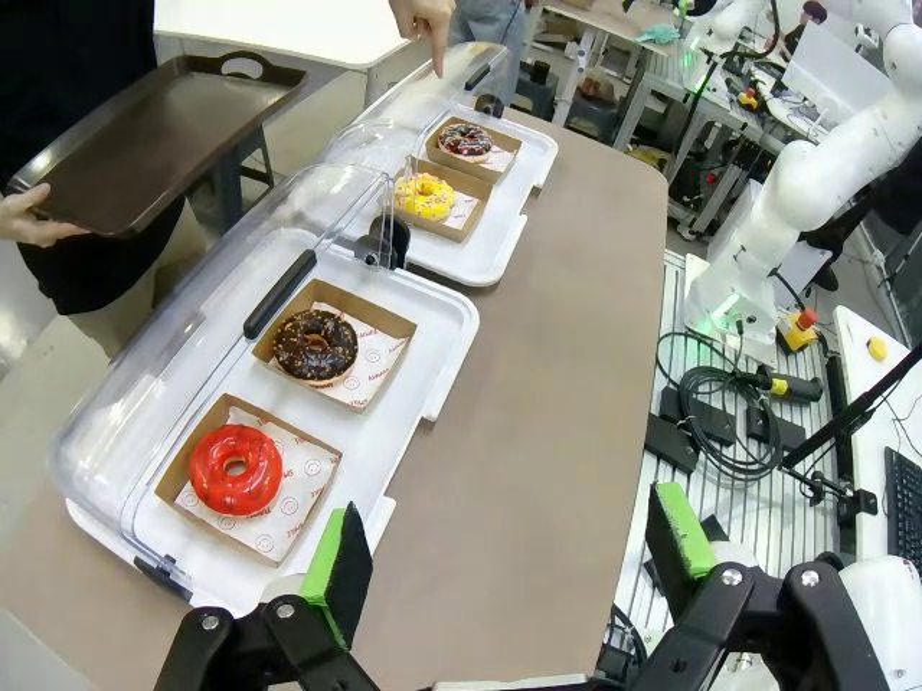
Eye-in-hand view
Scanning this photo from top to bottom, which do you reach first, the chocolate donut @ (314, 346) or the yellow donut @ (424, 195)?
(A) the chocolate donut (B) the yellow donut
B

If someone looks at a mirrored copy of this photo, which side, right or left, should they search for the chocolate donut @ (314, 346)?
(A) left (B) right
B

Suppose a coordinate system puts the red-glazed donut @ (235, 495) at a higher x than the yellow donut @ (424, 195). Toward which image side, right or left, does x increase?
(A) left (B) right
A

If you sort the yellow donut @ (424, 195) and the red-glazed donut @ (235, 495) by negative x ascending, which is at index 0, the yellow donut @ (424, 195) or the red-glazed donut @ (235, 495)?
(A) the red-glazed donut (B) the yellow donut
B

To tow the white tray @ (222, 576) closer to the centre of the photo, which side of it should the rope be tied to, right or left?
(A) left (B) right
B

